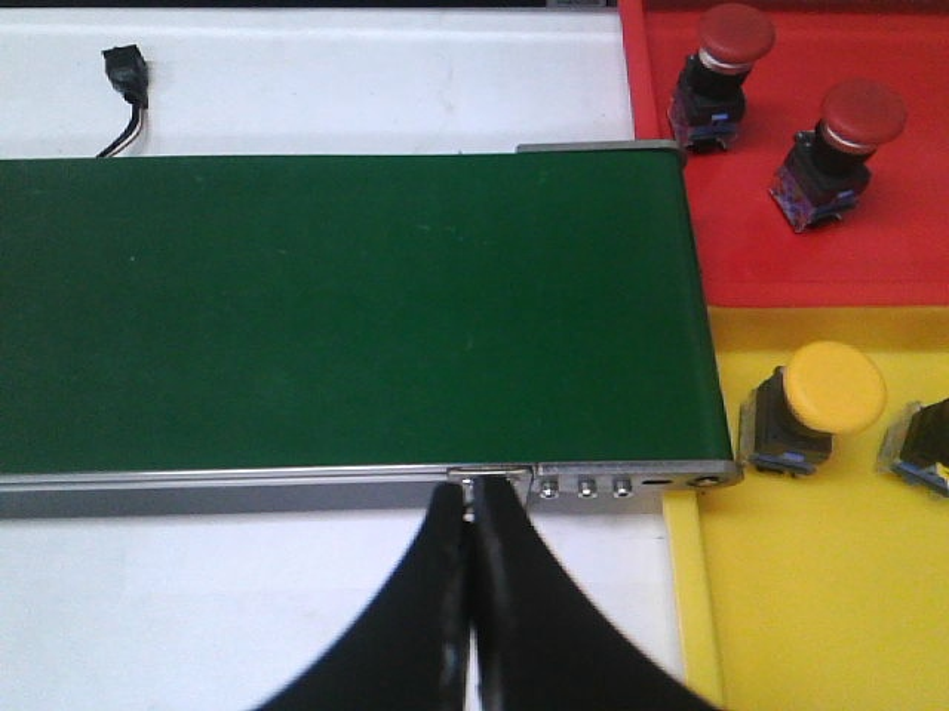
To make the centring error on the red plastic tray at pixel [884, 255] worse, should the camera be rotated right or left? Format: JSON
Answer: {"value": "left"}
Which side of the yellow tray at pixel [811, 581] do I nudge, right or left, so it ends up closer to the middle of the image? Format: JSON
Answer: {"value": "right"}
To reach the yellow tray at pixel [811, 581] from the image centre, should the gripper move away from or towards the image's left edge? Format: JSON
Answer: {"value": "away from"}
